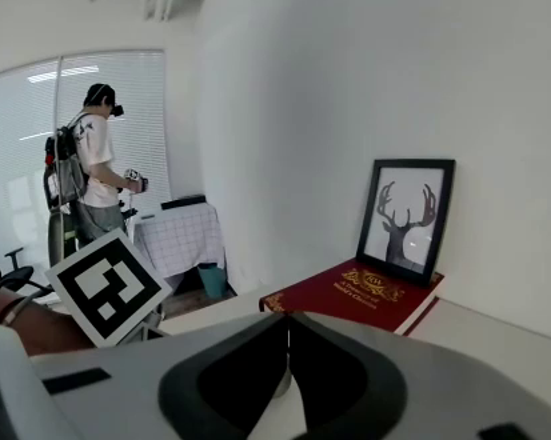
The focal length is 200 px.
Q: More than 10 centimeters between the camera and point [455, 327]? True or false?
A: true
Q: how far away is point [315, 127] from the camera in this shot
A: 48.4 centimeters
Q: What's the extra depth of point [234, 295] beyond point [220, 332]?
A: 148.5 centimeters
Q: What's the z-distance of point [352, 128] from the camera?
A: 38.9 centimeters
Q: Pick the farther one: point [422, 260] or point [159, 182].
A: point [159, 182]
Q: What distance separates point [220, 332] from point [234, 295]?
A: 161.6 centimeters
